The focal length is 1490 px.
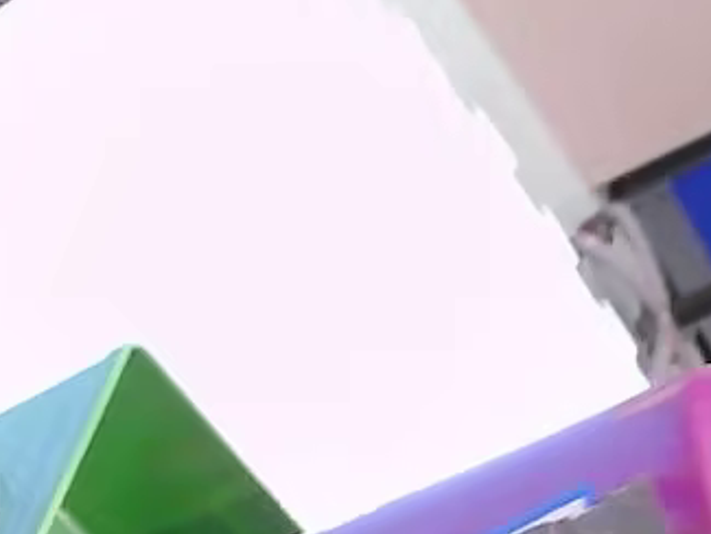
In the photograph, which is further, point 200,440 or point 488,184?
point 488,184

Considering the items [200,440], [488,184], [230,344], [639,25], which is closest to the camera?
[200,440]

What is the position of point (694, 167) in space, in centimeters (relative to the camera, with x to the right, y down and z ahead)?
(61.1, -18.1, 255.2)

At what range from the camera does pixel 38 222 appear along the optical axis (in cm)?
32.6

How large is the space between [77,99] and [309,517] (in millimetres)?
119

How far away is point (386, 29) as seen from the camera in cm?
55.2

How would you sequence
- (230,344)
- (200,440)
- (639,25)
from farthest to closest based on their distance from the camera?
(639,25)
(230,344)
(200,440)

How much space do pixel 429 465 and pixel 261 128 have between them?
0.363 feet

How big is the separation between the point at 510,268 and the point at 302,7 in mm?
130

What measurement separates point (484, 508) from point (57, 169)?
158mm

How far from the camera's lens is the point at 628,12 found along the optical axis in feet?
7.95

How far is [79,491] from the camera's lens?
0.937ft

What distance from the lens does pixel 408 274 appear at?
0.47 meters

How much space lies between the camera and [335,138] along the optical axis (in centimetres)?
47.2

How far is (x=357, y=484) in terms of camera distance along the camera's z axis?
0.40 metres

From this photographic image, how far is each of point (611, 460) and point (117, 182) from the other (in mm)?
178

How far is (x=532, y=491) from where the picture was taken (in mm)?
222

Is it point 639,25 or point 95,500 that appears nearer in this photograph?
point 95,500

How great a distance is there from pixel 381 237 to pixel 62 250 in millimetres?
160

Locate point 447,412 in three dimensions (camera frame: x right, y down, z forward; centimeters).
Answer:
(2.9, 4.5, 45.9)

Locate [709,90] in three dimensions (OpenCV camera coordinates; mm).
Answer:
(625, -308, 2468)

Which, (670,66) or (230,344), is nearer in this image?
(230,344)

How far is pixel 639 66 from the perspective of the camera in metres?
2.47
